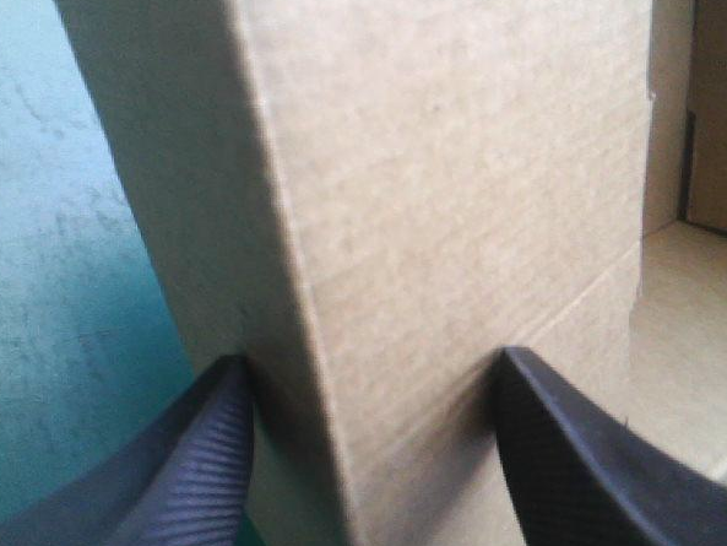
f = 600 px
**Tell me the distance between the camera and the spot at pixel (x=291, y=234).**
About 3.0 inches

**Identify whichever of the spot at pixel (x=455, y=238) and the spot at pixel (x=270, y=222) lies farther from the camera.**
The spot at pixel (x=455, y=238)

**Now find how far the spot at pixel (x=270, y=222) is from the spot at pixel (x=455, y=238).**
About 1.4 inches

